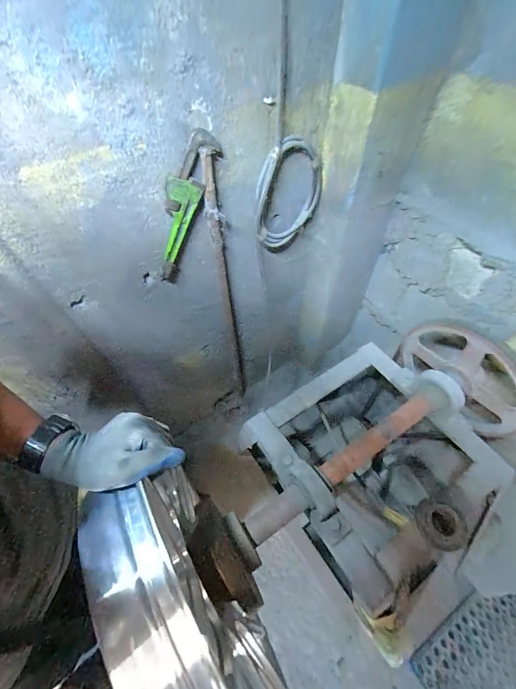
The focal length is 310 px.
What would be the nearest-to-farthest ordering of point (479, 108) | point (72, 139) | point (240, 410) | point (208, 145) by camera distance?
1. point (72, 139)
2. point (208, 145)
3. point (479, 108)
4. point (240, 410)

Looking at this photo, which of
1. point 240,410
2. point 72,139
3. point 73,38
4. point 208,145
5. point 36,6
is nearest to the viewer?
point 36,6

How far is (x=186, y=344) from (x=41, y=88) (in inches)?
23.55

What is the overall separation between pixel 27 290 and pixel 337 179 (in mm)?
660

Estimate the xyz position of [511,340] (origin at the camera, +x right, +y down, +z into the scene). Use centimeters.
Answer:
(59.7, -0.9, 74.1)

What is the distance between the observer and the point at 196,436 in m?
1.234

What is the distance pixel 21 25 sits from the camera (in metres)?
0.351

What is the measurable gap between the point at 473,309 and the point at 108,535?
34.39 inches

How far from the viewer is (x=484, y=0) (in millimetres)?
492

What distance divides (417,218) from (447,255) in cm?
12.2

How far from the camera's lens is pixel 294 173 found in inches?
27.98

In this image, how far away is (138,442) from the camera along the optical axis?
1.184 ft

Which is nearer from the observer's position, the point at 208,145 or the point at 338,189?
the point at 208,145

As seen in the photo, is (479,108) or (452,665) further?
(452,665)

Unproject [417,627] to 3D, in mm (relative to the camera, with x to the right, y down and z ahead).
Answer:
(466, 824, 917)

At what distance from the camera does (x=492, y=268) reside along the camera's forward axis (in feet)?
2.297

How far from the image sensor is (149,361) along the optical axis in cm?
83.7

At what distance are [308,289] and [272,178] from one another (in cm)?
43.1

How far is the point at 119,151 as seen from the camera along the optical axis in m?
0.488

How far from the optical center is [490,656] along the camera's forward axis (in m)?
0.875

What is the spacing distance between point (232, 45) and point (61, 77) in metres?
0.249

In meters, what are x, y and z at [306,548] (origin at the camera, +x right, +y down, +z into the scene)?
(0.158, 0.661, 1.019)

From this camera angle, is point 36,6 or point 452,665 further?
point 452,665
